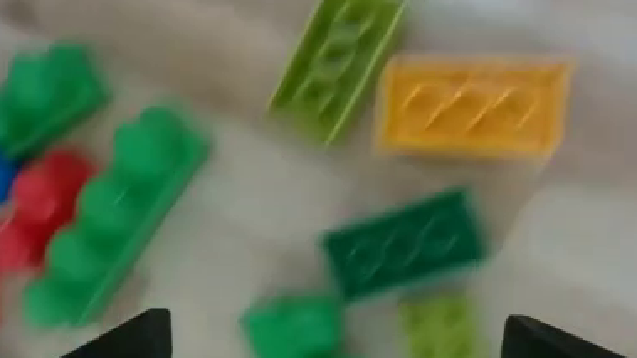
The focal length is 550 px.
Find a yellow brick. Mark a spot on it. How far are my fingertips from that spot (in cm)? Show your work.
Where the fingertips would meet: pixel (342, 335), depth ≈ 10.9 cm
Yellow brick: pixel (473, 105), depth ≈ 20.4 cm
Forward = object depth - fingertip depth = 20.4 - 10.9 = 9.5 cm
Right of the fingertips ≈ 5.8 cm
Down from the fingertips ≈ -7.0 cm
Straight-line distance = √(forward² + right² + down²) = √(9.5² + 5.8² + (-7.0)²) = 13.1 cm
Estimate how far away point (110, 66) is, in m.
0.270
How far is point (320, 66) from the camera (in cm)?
21.7
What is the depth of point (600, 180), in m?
0.214
